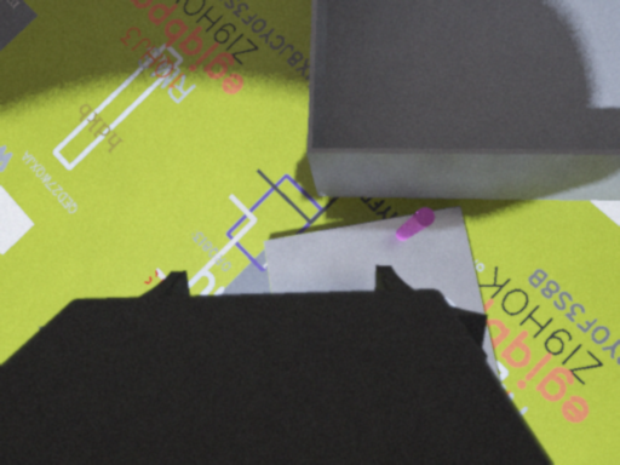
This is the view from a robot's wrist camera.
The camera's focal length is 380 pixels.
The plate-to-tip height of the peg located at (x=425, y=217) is 6cm.
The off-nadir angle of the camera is 8 deg.
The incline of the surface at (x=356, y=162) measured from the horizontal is 90 deg.
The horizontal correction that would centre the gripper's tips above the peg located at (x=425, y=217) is 6cm.
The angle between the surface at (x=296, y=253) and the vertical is 90 deg.
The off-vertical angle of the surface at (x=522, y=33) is 90 deg.
